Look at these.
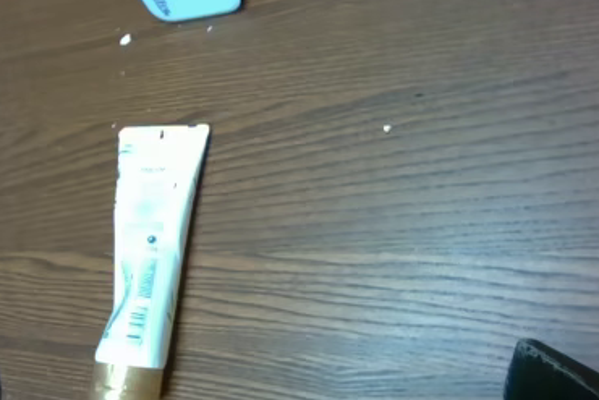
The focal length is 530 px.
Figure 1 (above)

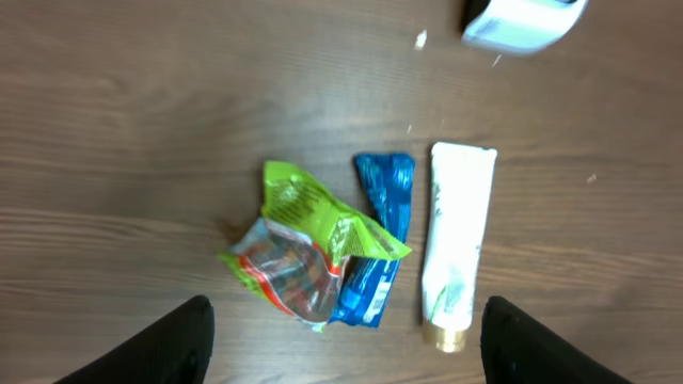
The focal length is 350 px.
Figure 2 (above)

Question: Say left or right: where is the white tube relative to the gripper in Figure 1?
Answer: left

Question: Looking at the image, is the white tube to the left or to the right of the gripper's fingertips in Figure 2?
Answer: right

